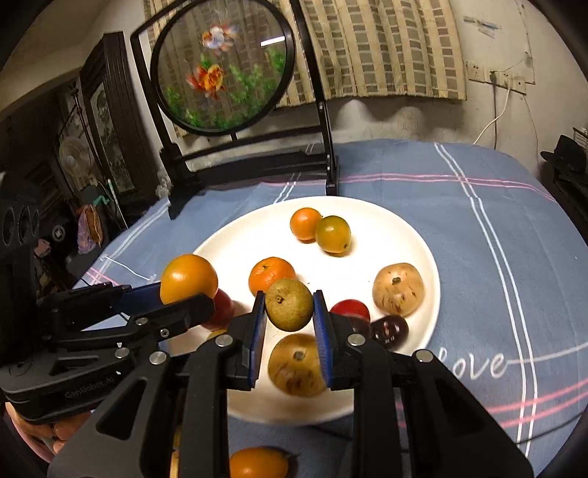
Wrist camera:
Q: Range to the spot at pixel x=100, y=267?
1. 160.3 centimeters 2. 33.3 centimeters 3. 94.9 centimeters 4. 56.2 centimeters
A: 2
Q: Under 70 centimeters from the camera, the spot at pixel x=196, y=117?
1. Yes 2. No
A: 1
Q: What is the true 3D distance from the spot at pixel x=396, y=119 to the spot at pixel x=100, y=267?
1. 110.5 centimeters 2. 68.3 centimeters
A: 1
Q: What's the depth of the spot at pixel x=396, y=119 in this frame?
1. 374.2 centimeters 2. 132.2 centimeters 3. 78.6 centimeters 4. 222.5 centimeters
A: 3
Q: Quick check: how far is the spot at pixel x=471, y=199 from the spot at pixel x=349, y=334?
1. 29.0 centimeters 2. 19.0 centimeters
A: 1
